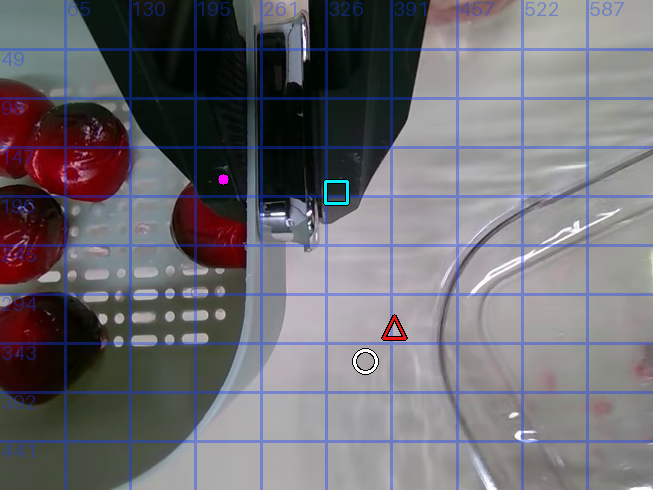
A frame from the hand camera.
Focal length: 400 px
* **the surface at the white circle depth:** 17.5 cm
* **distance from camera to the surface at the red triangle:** 17.3 cm
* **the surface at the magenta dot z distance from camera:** 7.1 cm
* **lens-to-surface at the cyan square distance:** 7.4 cm
